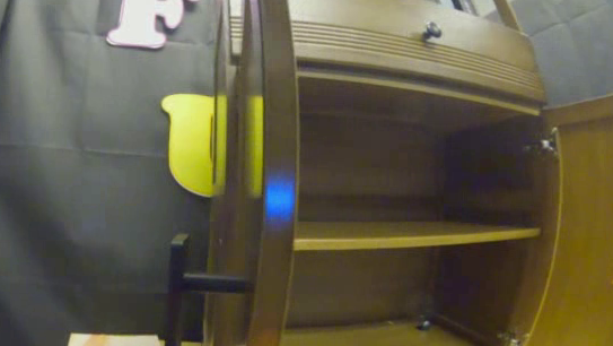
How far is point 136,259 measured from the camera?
89.4cm

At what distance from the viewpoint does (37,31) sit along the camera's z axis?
31.95 inches

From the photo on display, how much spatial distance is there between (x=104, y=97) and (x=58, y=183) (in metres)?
0.32

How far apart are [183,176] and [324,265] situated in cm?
48.3

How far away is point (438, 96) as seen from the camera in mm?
571

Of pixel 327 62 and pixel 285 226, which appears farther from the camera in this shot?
pixel 327 62

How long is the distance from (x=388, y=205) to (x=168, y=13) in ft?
3.18

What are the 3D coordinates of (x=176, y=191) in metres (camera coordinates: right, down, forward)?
(-0.368, 0.061, 0.978)

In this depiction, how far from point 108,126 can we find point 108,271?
47.8cm

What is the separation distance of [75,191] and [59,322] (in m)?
0.44

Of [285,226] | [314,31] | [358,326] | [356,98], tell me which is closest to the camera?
[285,226]

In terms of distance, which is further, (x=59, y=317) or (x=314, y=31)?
(x=59, y=317)

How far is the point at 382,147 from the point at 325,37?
0.48 metres

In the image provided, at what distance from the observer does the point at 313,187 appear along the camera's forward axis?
85.3 centimetres

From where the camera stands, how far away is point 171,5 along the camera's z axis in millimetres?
1072

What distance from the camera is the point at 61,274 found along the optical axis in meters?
0.77

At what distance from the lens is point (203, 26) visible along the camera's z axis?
1.11 m

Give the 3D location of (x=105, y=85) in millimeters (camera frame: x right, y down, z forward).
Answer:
(-569, -305, 910)

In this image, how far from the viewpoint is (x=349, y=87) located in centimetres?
54.7

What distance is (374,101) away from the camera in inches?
25.69

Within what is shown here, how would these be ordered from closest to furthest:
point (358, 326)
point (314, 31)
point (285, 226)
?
point (285, 226) < point (314, 31) < point (358, 326)

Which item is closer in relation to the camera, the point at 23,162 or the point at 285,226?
the point at 285,226

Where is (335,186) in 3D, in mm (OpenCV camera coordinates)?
(72, 34, 873)
